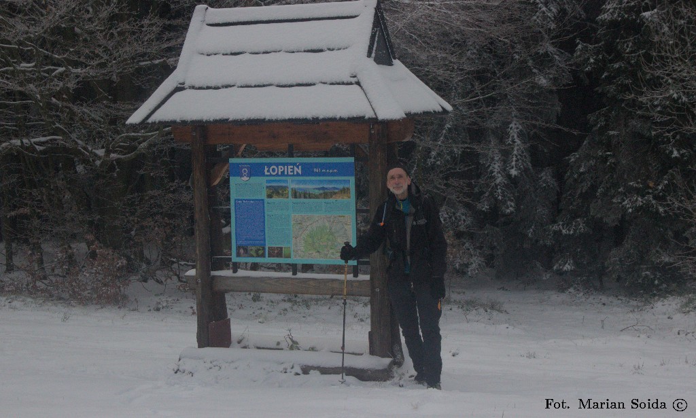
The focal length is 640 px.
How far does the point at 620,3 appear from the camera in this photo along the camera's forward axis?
49.7 feet

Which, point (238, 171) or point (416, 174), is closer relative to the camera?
point (238, 171)

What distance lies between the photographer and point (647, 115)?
561 inches

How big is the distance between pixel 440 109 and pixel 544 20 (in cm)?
1184

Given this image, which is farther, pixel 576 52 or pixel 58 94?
pixel 576 52

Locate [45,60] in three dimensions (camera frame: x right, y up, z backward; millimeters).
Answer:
(-6500, 3181, -13805)

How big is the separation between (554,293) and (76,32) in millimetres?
14094

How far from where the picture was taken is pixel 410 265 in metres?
5.89

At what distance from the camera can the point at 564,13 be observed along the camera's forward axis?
1838 centimetres

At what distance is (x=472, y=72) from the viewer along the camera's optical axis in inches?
691

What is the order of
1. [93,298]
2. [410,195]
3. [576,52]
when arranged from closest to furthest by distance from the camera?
[410,195]
[93,298]
[576,52]

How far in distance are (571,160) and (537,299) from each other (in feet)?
12.9

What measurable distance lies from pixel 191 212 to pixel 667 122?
11132mm

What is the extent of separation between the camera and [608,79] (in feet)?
51.3

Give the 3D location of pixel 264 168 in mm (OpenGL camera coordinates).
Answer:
(-868, 425, -6703)

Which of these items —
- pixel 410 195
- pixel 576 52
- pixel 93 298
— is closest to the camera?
pixel 410 195

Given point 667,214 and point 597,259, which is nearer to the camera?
point 667,214

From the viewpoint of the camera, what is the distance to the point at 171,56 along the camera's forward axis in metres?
15.5

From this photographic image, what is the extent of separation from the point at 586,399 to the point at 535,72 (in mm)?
12683

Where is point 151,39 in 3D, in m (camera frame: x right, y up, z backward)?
(-4.48, 3.87, -14.63)

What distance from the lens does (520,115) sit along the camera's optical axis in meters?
17.5

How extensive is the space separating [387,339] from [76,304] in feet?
27.1

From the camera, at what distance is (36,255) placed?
13.8m
